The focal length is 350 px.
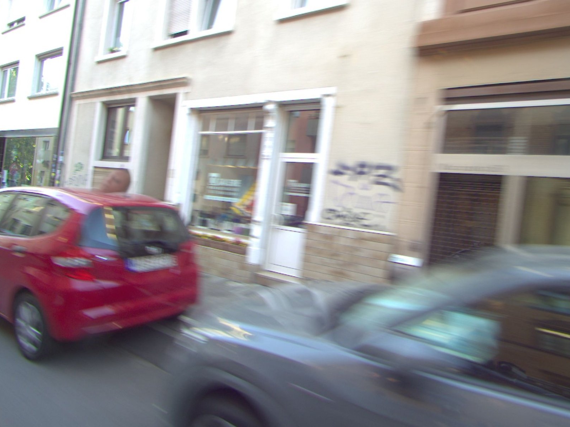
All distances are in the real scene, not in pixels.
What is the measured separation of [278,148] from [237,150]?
3.14 metres

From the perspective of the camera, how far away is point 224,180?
9.30m

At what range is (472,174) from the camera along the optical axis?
4.57 meters

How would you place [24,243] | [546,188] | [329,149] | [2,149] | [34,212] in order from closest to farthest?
[24,243], [34,212], [546,188], [329,149], [2,149]

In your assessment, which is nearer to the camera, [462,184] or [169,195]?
[462,184]

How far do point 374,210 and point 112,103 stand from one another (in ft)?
27.0

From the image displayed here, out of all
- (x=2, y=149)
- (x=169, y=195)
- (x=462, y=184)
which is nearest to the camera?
(x=462, y=184)

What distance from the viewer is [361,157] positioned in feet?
18.1

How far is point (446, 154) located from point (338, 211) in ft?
6.50

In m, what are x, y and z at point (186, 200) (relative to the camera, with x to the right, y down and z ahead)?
(-2.18, -0.27, 7.97)

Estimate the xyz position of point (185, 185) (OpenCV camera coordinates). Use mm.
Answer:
(-2208, -607, 8026)

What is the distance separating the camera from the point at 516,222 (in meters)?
4.22

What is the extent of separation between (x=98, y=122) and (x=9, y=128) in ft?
20.0

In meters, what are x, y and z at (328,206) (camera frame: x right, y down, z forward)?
(0.73, -0.11, 5.79)

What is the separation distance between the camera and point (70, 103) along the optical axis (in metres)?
11.0

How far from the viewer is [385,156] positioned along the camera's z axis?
530 centimetres

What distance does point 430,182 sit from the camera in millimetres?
4867

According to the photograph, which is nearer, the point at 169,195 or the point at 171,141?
the point at 169,195

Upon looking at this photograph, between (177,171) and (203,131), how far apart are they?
3.42 ft

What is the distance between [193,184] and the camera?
8005 millimetres

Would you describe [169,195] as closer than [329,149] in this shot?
No

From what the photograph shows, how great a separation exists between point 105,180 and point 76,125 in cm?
229

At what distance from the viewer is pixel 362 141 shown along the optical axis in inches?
217
